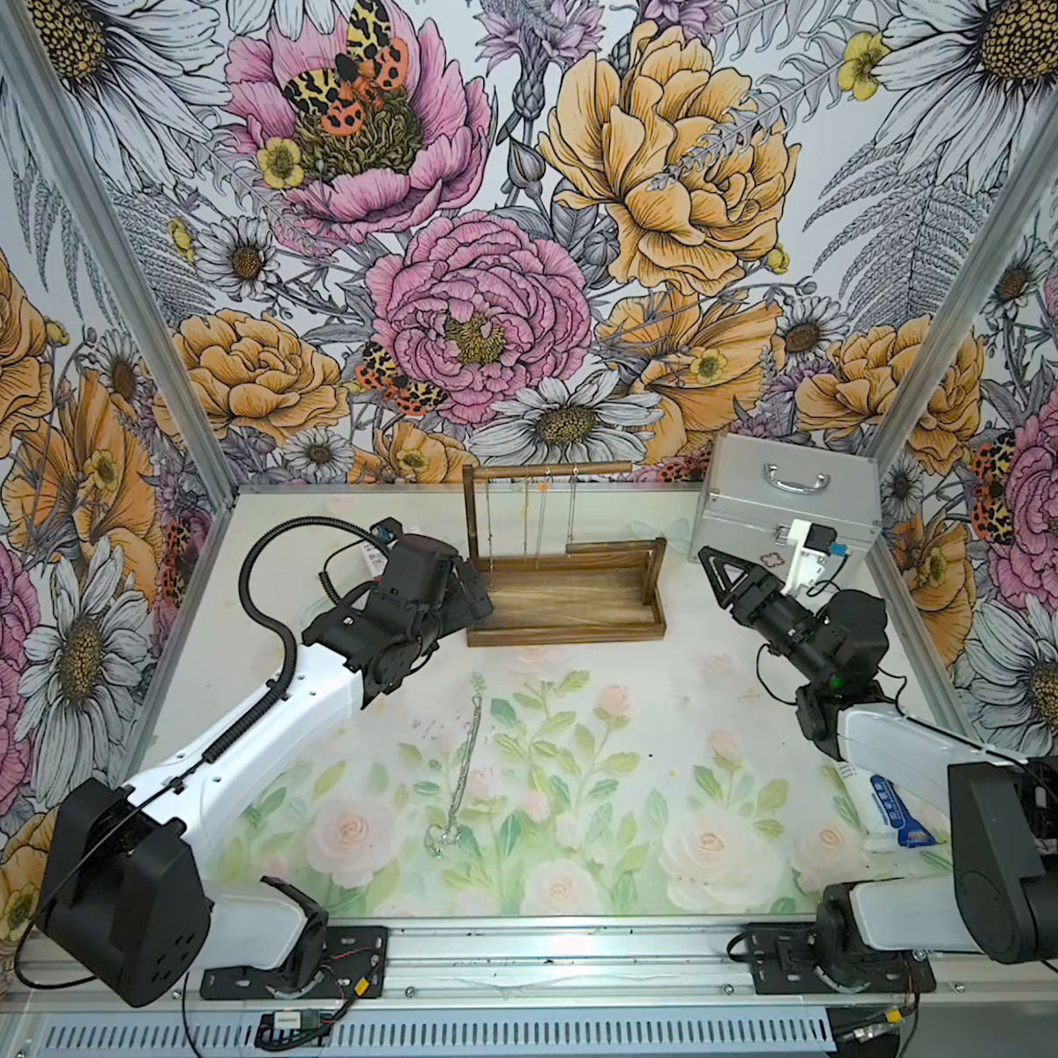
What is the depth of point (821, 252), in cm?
94.0
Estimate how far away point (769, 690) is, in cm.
78.0
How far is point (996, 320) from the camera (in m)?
0.939
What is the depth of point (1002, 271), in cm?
92.5
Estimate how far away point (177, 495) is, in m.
1.122
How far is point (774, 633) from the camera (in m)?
0.762
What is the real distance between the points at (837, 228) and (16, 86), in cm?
101.4
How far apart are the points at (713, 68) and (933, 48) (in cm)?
24.7
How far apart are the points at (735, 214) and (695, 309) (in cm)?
14.1
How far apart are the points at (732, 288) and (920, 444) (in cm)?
43.0
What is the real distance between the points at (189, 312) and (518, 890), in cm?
93.5
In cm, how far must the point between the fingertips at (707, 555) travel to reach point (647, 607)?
23.8
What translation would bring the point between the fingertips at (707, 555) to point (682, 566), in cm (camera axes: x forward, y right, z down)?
28.8, 3.9, 2.1
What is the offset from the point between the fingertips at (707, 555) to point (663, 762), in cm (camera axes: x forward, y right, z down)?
6.9, -4.1, 28.2
